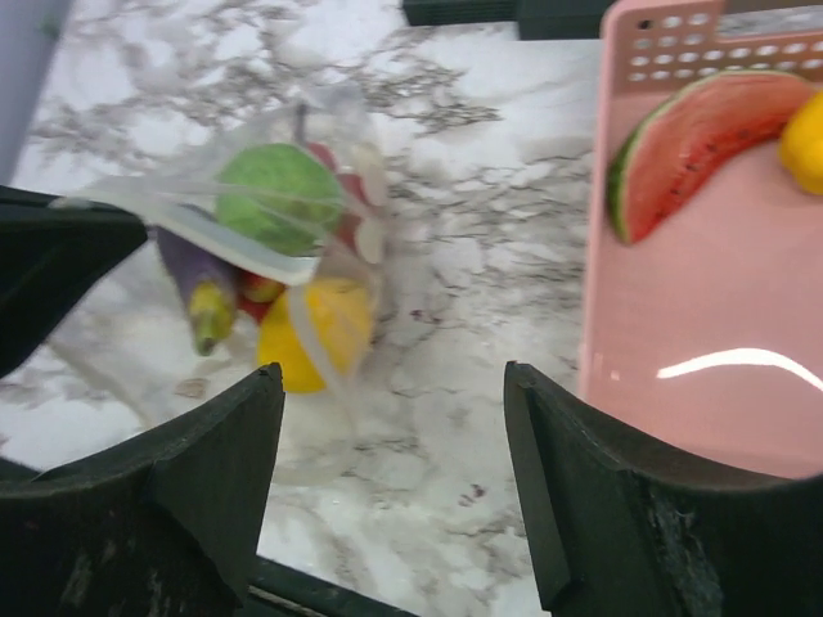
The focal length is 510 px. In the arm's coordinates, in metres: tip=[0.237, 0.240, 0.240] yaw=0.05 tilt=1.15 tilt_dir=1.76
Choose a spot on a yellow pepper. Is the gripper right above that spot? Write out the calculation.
Yellow pepper: at (801, 140)
Going straight down, the gripper lands at: (508, 414)
Gap right in the picture ≈ 0.187 m
Gap up in the picture ≈ 0.148 m
Picture right, in the arm's axes = (cos(yaw), sin(yaw)) = (cos(0.05), sin(0.05)) = (0.999, 0.050)
Picture up, in the arm's axes = (-sin(yaw), cos(yaw)) = (-0.050, 0.999)
Move = gap right * picture right + gap up * picture up = 0.187 * (0.999, 0.050) + 0.148 * (-0.050, 0.999) = (0.179, 0.157) m
New position = tip + move = (0.237, 0.240) + (0.179, 0.157) = (0.416, 0.397) m
Distance to move = sqrt(0.179^2 + 0.157^2) = 0.238 m
Lined up (within 0.02 m)? 0.238 >= 0.02, so no
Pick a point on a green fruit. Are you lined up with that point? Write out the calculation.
Green fruit: at (280, 167)
Going straight down, the gripper lands at: (508, 414)
Gap right in the picture ≈ -0.094 m
Gap up in the picture ≈ 0.129 m
Picture right, in the arm's axes = (cos(yaw), sin(yaw)) = (cos(0.05), sin(0.05)) = (0.999, 0.050)
Picture up, in the arm's axes = (-sin(yaw), cos(yaw)) = (-0.050, 0.999)
Move = gap right * picture right + gap up * picture up = -0.094 * (0.999, 0.050) + 0.129 * (-0.050, 0.999) = (-0.100, 0.124) m
New position = tip + move = (0.237, 0.240) + (-0.100, 0.124) = (0.137, 0.364) m
Distance to move = sqrt((-0.100)^2 + 0.124^2) = 0.159 m
Lined up (within 0.02 m)? 0.159 >= 0.02, so no
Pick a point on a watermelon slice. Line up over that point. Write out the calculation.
Watermelon slice: at (724, 115)
Going straight down, the gripper lands at: (508, 414)
Gap right in the picture ≈ 0.156 m
Gap up in the picture ≈ 0.182 m
Picture right, in the arm's axes = (cos(yaw), sin(yaw)) = (cos(0.05), sin(0.05)) = (0.999, 0.050)
Picture up, in the arm's axes = (-sin(yaw), cos(yaw)) = (-0.050, 0.999)
Move = gap right * picture right + gap up * picture up = 0.156 * (0.999, 0.050) + 0.182 * (-0.050, 0.999) = (0.147, 0.190) m
New position = tip + move = (0.237, 0.240) + (0.147, 0.190) = (0.384, 0.430) m
Distance to move = sqrt(0.147^2 + 0.190^2) = 0.240 m
Lined up already (within 0.02 m)? 0.240 >= 0.02, so no
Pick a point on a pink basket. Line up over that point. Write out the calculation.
Pink basket: at (704, 339)
Going straight down, the gripper lands at: (508, 414)
Gap right in the picture ≈ 0.129 m
Gap up in the picture ≈ 0.044 m
Picture right, in the arm's axes = (cos(yaw), sin(yaw)) = (cos(0.05), sin(0.05)) = (0.999, 0.050)
Picture up, in the arm's axes = (-sin(yaw), cos(yaw)) = (-0.050, 0.999)
Move = gap right * picture right + gap up * picture up = 0.129 * (0.999, 0.050) + 0.044 * (-0.050, 0.999) = (0.127, 0.050) m
New position = tip + move = (0.237, 0.240) + (0.127, 0.050) = (0.364, 0.290) m
Distance to move = sqrt(0.127^2 + 0.050^2) = 0.136 m
Lined up already (within 0.02 m)? 0.136 >= 0.02, so no
